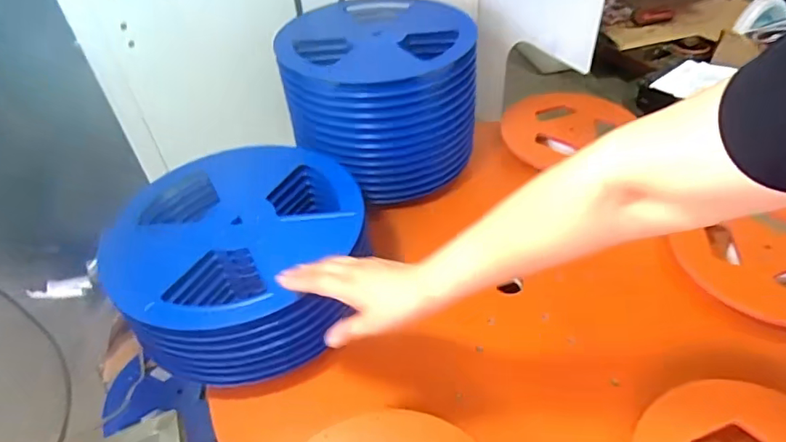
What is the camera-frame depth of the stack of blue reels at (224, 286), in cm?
68.7
